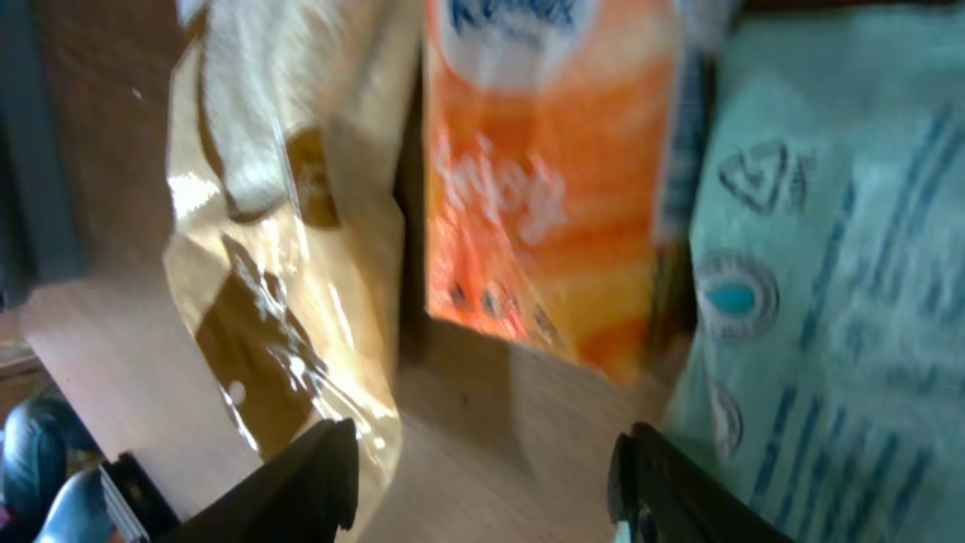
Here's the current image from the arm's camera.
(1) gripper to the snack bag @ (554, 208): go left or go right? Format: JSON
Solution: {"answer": "right"}
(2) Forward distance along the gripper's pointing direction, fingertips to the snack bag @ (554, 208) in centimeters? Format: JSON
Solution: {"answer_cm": 0.6}
